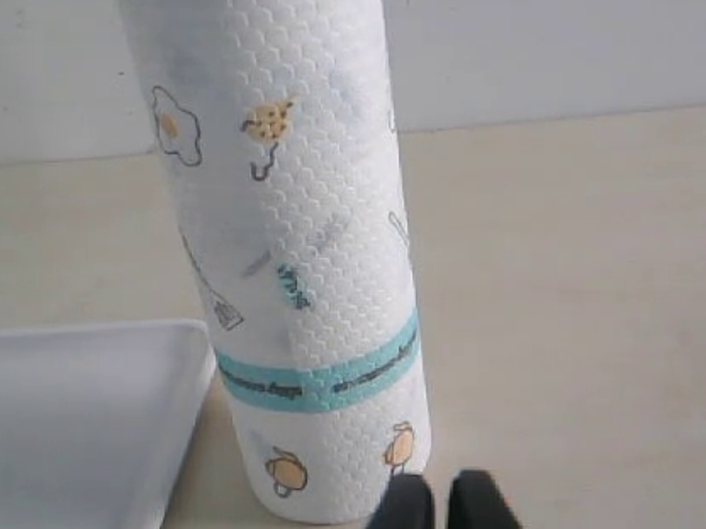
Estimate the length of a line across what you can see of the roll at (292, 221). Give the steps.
Physical span ≈ 7.6 cm
Opposite edges: (182, 234), (402, 209)
Span in the image = √((402 − 182)² + (234 − 209)²) = 221 px
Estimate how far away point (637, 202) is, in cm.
55.4
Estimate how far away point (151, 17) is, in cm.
23.9
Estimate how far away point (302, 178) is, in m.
0.264
